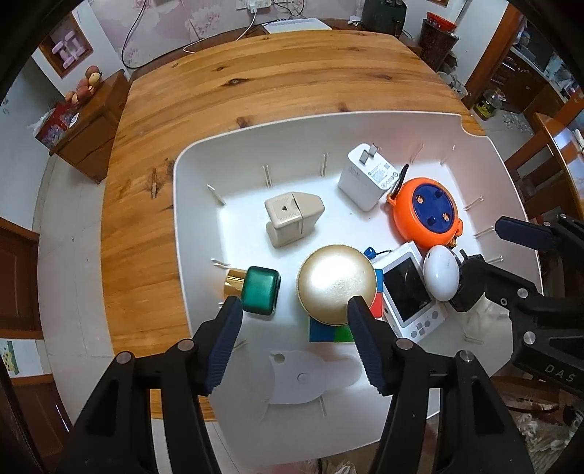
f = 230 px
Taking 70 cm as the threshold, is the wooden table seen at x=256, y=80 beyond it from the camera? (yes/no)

no

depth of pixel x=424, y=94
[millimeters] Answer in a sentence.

From the viewpoint of this photo, pixel x=424, y=94 is 280 mm away.

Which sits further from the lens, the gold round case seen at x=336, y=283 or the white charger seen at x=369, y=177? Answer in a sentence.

Measured from the camera, the farther of the white charger seen at x=369, y=177 and the gold round case seen at x=336, y=283 is the white charger.

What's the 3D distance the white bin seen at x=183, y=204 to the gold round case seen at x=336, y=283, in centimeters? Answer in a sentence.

From the white bin seen at x=183, y=204 to the gold round case seen at x=336, y=283 it is 11.9 cm.

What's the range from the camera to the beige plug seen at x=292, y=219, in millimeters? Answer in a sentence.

In camera coordinates, the beige plug seen at x=292, y=219 has a depth of 161 mm.

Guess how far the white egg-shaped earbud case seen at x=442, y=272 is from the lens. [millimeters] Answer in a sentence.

From the viewpoint of this photo, the white egg-shaped earbud case seen at x=442, y=272 is 160 mm away.

